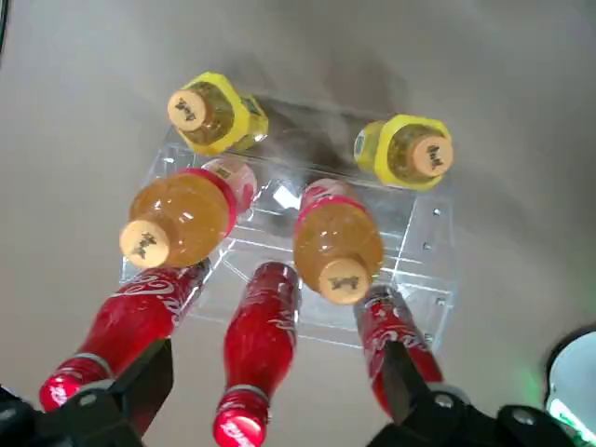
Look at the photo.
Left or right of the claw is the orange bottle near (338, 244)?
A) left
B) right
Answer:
B
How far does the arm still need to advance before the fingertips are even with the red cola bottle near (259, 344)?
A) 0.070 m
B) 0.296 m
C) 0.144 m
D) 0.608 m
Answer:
A
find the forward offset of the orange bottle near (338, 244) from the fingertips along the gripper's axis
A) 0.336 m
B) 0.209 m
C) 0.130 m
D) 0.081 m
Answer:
D
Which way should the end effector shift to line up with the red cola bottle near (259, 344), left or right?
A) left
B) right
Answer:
A
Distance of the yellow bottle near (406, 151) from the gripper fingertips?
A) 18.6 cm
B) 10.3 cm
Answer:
A
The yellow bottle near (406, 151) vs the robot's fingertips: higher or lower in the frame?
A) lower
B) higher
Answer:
B
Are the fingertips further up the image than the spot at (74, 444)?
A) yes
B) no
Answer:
A
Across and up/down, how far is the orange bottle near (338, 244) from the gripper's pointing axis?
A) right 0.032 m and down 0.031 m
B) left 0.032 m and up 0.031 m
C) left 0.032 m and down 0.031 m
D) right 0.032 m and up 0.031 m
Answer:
D
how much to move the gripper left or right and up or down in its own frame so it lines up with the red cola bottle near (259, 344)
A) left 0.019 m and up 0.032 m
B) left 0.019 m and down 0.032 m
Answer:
B
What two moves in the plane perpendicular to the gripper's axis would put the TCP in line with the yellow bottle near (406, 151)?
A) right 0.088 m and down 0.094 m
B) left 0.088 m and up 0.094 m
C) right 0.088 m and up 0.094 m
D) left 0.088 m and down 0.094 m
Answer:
C
